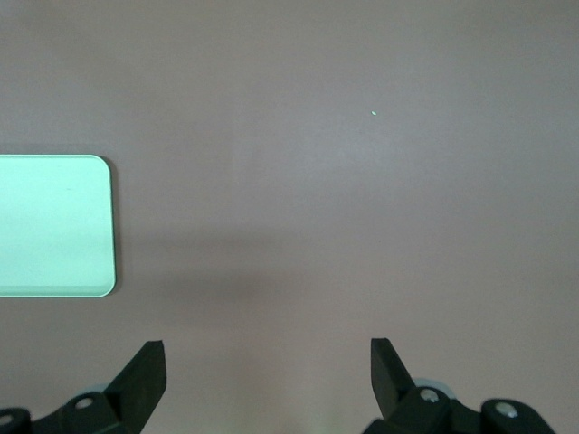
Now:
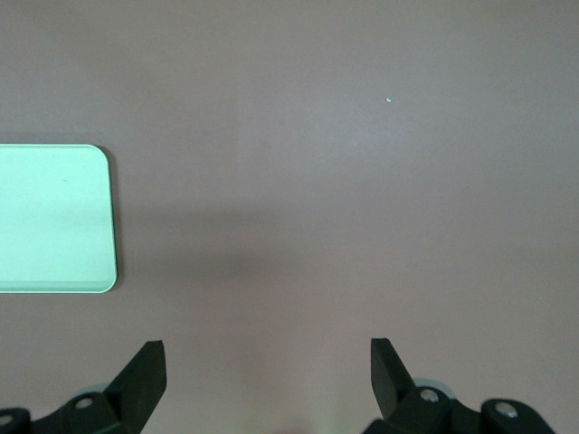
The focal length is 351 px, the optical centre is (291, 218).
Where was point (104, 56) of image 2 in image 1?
[108, 73]
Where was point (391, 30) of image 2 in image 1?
[375, 49]
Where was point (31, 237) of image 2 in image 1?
[34, 243]
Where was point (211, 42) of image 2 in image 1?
[208, 60]
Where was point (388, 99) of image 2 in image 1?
[373, 113]
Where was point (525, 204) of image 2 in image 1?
[505, 210]
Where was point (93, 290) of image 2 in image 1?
[91, 295]
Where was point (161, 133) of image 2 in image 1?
[160, 144]
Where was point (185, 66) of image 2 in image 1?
[183, 82]
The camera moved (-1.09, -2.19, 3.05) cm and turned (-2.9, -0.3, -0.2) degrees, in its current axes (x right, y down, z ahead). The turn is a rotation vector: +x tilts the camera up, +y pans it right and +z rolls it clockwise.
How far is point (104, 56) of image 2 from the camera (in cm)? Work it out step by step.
Same point in image 1: (108, 73)
Lens distortion: small
Corrected for the turn = (108, 73) rotated by (2.9, 0.3, 0.2) degrees = (107, 52)
Shift in y = 52 − 56 = -4 px, too small to triangulate
Depth by eye ≈ 57.8 cm
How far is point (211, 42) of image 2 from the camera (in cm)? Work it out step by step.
Same point in image 1: (208, 60)
Lens distortion: small
Corrected for the turn = (208, 60) rotated by (2.9, 0.3, 0.2) degrees = (209, 38)
Shift in y = 38 − 42 = -4 px, too small to triangulate
Depth by eye ≈ 57.3 cm
